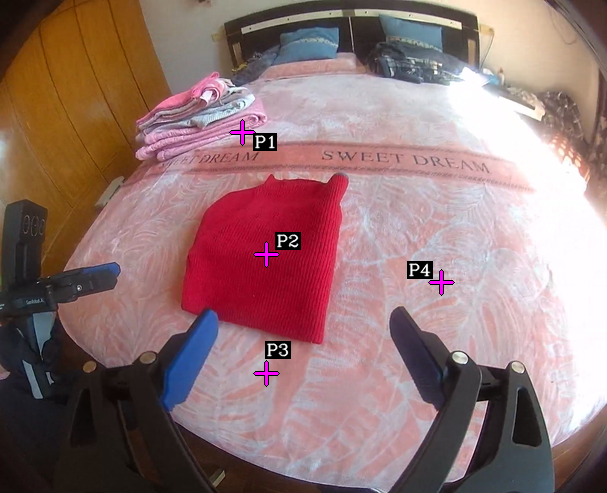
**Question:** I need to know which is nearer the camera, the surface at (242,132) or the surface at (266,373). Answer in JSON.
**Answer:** {"answer": "surface at (266,373)"}

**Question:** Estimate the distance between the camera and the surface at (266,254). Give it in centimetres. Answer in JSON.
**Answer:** {"answer_cm": 31.4}

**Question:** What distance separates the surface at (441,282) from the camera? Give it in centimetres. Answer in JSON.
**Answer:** {"answer_cm": 28.4}

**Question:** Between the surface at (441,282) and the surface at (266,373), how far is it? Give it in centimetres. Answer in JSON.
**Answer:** {"answer_cm": 26.4}

